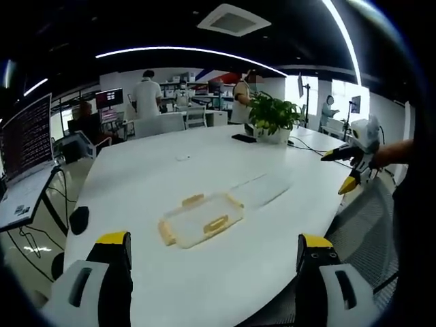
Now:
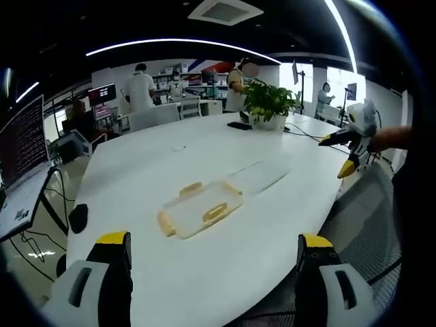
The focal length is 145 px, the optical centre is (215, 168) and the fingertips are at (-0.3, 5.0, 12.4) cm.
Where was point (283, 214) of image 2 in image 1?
[284, 229]
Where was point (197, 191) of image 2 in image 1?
[199, 202]
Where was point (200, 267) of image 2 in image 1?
[199, 276]
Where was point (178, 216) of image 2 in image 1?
[179, 225]
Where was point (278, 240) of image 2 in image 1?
[278, 253]
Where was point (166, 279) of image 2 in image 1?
[165, 286]
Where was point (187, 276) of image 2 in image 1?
[185, 284]
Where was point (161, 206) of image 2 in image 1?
[163, 215]
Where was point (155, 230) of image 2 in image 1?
[156, 239]
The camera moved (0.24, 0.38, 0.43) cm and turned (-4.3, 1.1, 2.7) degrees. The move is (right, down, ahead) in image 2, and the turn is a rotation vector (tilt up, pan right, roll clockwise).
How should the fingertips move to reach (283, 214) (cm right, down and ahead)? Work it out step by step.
Match in image 1: (284, 229)
Lens distortion: too large to triangulate
Depth ≈ 28.8 cm
Right of the camera ≈ 15.3 cm
Down from the camera ≈ 10.5 cm
Offset = (right, down, depth) - fingertips = (15.3, 10.5, 28.8) - (-0.3, 5.0, 12.4) = (15.6, 5.5, 16.4) cm
Between the fingers? no
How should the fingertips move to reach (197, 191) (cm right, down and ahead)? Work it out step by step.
Match in image 1: (199, 202)
Lens distortion: small
With the camera's turn undone = (199, 202) rotated by (4.3, -1.1, -2.7) degrees = (198, 192)
Shift in x = 198 - 197 = 1 px, too small to triangulate
Depth ≈ 36.2 cm
Right of the camera = (x - centre x) · depth / focal length = (197 - 215) · 36.2 / 145 = -4.5 cm
Down from the camera = (y - centre y) · depth / focal length = (191 - 168) · 36.2 / 145 = 5.7 cm
Offset = (right, down, depth) - fingertips = (-4.5, 5.7, 36.2) - (-0.3, 5.0, 12.4) = (-4.2, 0.7, 23.8) cm
Between the fingers? no
